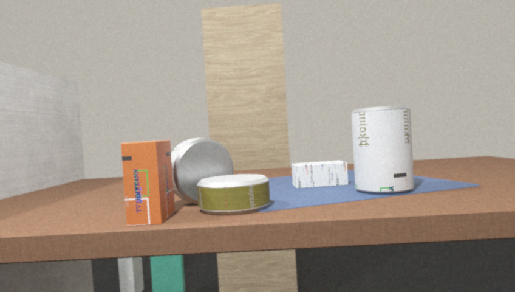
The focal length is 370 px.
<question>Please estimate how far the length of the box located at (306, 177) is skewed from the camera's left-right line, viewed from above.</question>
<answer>around 4 degrees</answer>
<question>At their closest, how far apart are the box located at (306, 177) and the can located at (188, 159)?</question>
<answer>around 10.5 centimeters</answer>
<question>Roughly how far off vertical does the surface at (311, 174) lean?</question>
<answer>around 0 degrees</answer>
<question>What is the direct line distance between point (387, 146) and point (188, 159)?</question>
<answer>around 24.6 centimeters</answer>
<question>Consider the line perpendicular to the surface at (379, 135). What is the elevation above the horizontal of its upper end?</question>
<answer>around 0 degrees</answer>
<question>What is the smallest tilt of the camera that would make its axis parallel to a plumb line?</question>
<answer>around 88 degrees</answer>
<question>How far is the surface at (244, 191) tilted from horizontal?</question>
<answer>around 90 degrees</answer>
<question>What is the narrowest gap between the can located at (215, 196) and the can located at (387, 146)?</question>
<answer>around 12.4 centimeters</answer>
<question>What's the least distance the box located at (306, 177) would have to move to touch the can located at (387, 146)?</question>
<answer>around 3.7 centimeters</answer>
